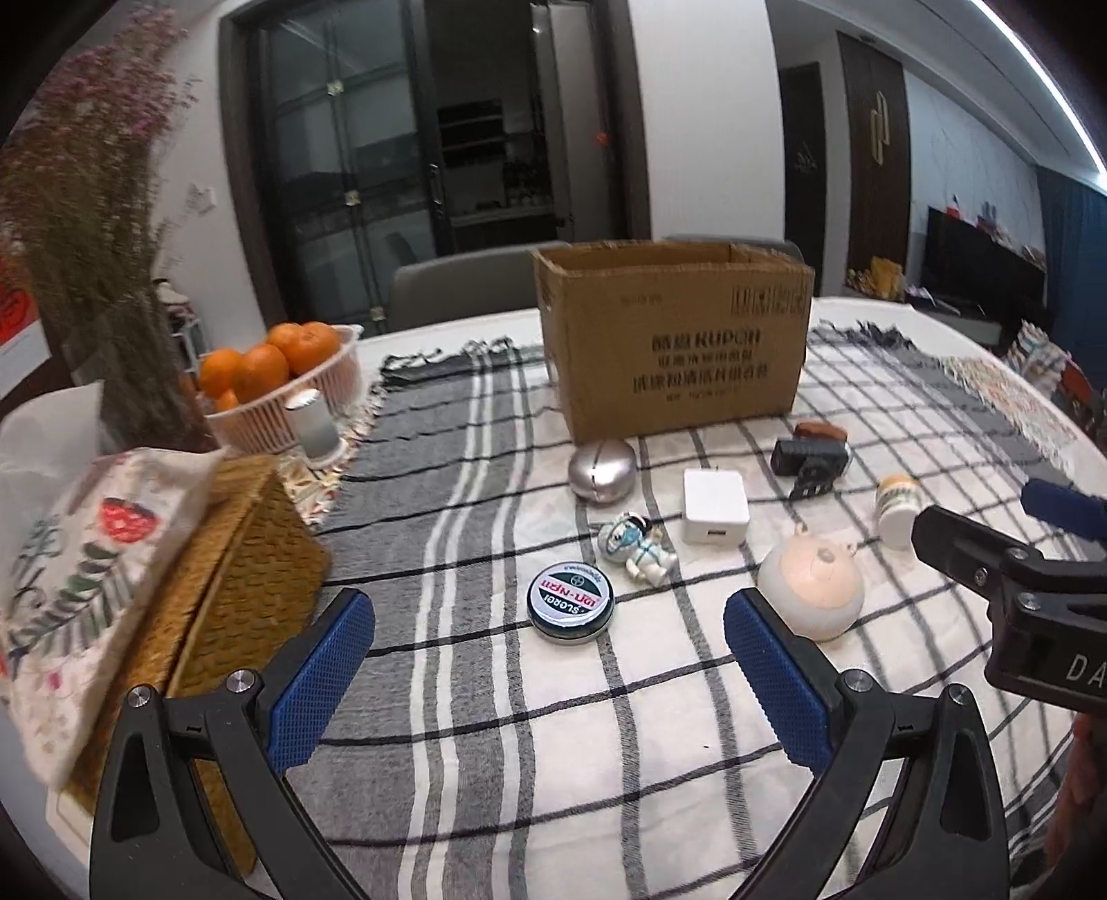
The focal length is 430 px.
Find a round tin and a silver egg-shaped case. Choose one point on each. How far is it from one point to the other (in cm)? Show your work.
Round tin: at (569, 601), depth ≈ 22.6 cm
Silver egg-shaped case: at (602, 470), depth ≈ 30.3 cm
Offset in the image plane ≈ 7.7 cm
Depth offset = 30.3 - 22.6 = 7.7 cm
Distance = √(offset in the image plane² + depth offset²) = √(7.7² + 7.7²) = 10.9 cm
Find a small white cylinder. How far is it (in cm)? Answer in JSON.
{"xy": [312, 423], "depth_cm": 36.8}
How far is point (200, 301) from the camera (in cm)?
124.7
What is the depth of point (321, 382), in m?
0.43
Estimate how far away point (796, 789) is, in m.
0.14
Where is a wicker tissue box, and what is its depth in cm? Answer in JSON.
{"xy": [229, 589], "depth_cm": 16.9}
